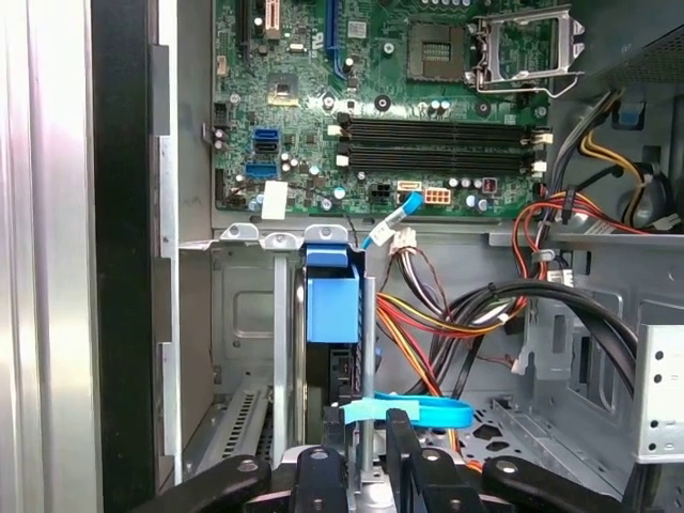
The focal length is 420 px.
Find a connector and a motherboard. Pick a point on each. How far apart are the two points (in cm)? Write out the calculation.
Connector: pixel (435, 195), depth ≈ 30.5 cm
Motherboard: pixel (347, 100), depth ≈ 30.6 cm
Offset across the image ≈ 9.3 cm
Depth offset = 30.6 - 30.5 = 0.1 cm
Distance = sqrt(offset across the image^2 + depth offset^2) = sqrt(9.3^2 + 0.1^2) = 9.3 cm
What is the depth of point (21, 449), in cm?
32.6
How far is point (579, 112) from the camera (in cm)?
32.7
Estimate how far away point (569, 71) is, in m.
0.289
